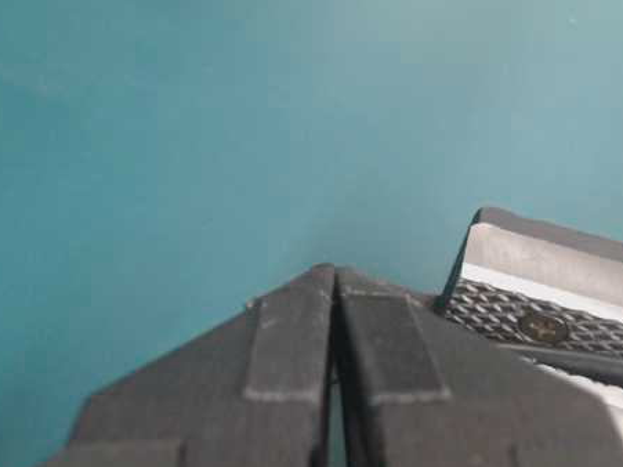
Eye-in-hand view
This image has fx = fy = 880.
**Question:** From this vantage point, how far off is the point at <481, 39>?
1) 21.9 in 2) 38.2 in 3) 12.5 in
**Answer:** 3

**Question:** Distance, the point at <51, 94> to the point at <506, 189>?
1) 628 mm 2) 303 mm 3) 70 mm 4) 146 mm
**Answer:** 4

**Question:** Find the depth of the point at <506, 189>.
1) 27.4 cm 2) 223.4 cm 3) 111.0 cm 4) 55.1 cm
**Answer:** 1

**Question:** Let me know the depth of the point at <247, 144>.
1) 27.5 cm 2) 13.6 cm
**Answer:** 1

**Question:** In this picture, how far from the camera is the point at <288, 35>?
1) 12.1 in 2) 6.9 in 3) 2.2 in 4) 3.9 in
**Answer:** 1

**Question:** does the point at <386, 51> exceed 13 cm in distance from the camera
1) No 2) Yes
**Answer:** 2

